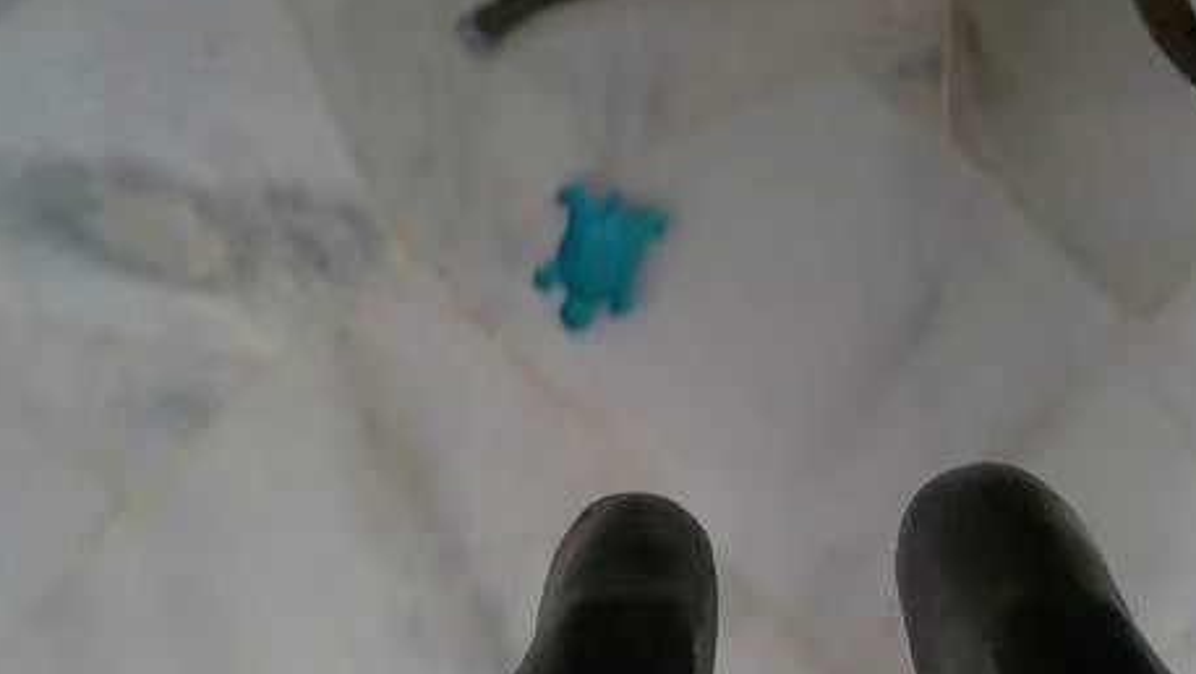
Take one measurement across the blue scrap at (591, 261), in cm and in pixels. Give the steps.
Physical size ~ 9.2 cm
Edges: (564, 324), (621, 192)
Apparent size = sqrt((621 - 564)**2 + (324 - 192)**2) = 144 px
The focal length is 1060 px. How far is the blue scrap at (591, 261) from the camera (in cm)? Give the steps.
Depth = focal length * physical size / apparent size = 1060 * 9.2 / 144 = 67.7 cm
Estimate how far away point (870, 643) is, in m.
0.671
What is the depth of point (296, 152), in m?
0.720
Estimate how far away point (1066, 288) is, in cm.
67.5
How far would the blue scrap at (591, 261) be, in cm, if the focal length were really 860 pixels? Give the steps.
Depth = focal length * physical size / apparent size = 860 * 9.2 / 144 = 54.9 cm
